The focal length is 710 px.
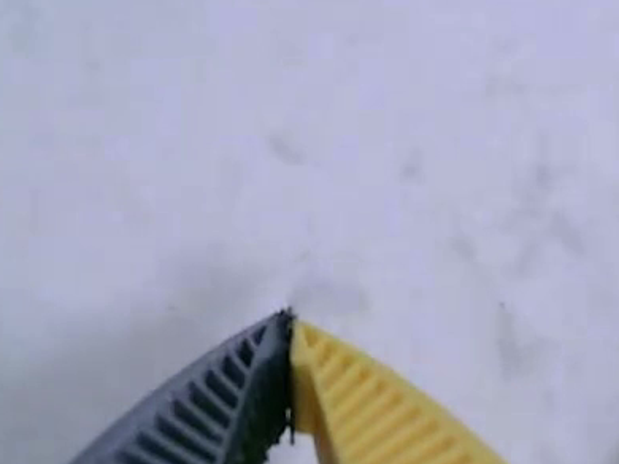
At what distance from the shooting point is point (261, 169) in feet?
0.517

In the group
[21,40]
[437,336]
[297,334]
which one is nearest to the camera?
[297,334]

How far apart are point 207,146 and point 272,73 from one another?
0.075ft

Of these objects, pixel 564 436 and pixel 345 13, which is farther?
pixel 345 13

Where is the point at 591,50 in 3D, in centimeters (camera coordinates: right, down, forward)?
(6.5, -4.2, 16.3)

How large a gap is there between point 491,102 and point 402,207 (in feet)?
0.106

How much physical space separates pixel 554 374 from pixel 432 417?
53mm

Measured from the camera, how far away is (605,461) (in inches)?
5.43

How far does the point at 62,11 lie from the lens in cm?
17.1

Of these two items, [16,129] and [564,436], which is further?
[16,129]

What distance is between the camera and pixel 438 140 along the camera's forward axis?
0.158 m

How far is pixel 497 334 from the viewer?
0.145 meters

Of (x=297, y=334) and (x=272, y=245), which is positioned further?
(x=272, y=245)

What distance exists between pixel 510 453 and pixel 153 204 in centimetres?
8.9

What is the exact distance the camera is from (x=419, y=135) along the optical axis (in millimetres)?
158

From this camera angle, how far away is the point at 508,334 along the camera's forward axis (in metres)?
0.145

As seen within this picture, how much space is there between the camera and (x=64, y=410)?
0.145 m

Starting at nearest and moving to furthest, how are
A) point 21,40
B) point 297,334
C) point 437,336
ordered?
1. point 297,334
2. point 437,336
3. point 21,40

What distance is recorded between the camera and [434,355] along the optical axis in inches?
5.70

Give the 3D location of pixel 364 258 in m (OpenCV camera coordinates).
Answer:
(0.012, 0.006, 0.151)

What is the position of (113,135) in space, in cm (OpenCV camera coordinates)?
(-4.4, -2.2, 16.2)

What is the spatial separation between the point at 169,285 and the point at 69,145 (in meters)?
0.040

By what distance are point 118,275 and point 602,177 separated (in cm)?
10.6
